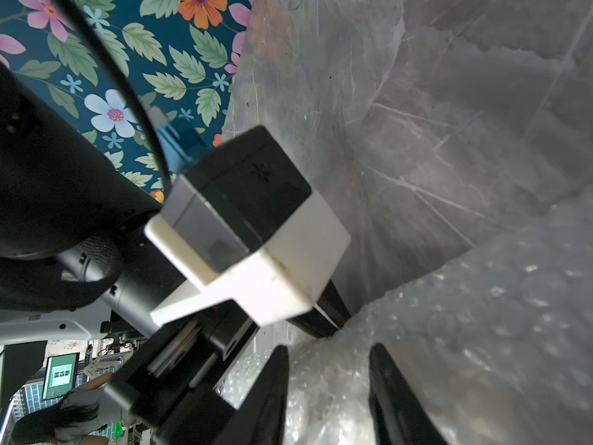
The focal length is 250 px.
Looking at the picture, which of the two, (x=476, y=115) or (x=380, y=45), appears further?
(x=380, y=45)

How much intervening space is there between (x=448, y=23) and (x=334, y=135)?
9.5cm

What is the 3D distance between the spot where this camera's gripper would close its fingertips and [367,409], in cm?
4.6

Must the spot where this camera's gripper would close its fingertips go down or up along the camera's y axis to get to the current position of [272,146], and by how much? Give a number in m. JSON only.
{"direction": "up", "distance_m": 0.069}

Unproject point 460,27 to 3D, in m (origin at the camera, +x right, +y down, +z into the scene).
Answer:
(0.085, -0.094, 0.119)

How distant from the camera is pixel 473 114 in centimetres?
11.2

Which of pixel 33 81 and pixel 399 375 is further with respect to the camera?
pixel 33 81

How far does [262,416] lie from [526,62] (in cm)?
15.8

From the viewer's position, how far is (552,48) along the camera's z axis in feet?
0.289

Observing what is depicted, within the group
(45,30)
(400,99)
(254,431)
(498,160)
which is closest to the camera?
(254,431)

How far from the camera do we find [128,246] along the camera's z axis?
0.137 m

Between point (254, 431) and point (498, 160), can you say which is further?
point (498, 160)

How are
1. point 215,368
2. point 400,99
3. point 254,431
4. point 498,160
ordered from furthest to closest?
point 400,99, point 215,368, point 498,160, point 254,431

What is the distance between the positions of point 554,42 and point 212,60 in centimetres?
58.0

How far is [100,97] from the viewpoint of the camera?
52.1 cm

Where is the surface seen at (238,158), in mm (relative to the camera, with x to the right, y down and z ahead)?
(-15, -15, 65)

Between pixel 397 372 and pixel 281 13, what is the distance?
0.364m

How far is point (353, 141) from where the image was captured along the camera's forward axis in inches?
7.07

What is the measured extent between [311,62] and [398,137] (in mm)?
138

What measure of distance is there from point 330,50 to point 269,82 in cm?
12.6

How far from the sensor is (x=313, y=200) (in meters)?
0.075

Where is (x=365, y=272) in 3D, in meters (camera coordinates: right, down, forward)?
(0.047, 0.030, 0.163)

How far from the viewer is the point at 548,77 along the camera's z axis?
0.089 metres

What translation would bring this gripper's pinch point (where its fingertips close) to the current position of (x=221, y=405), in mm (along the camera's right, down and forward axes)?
(-41, 23, 14)

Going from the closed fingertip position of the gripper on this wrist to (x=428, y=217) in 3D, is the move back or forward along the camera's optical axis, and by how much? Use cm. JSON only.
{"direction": "forward", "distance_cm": 3.2}

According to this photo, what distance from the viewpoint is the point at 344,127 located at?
18.9cm

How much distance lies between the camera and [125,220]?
14.3 centimetres
